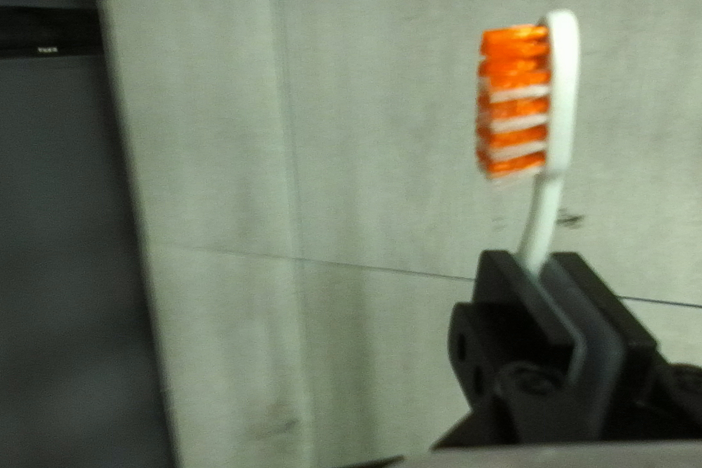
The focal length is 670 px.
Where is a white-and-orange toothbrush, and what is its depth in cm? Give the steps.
Position in the image: (528, 71)
Edge pixels: (477, 139), (571, 143)
Size in the image = sqrt((571 - 477)^2 + (143 - 139)^2) = 94 px
Actual size: about 1.7 cm
Distance = focal length * actual size / size in the image = 670 * 1.7 / 94 = 12.1 cm
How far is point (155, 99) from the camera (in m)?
0.498
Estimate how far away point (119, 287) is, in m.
0.627
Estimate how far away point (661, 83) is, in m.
0.307
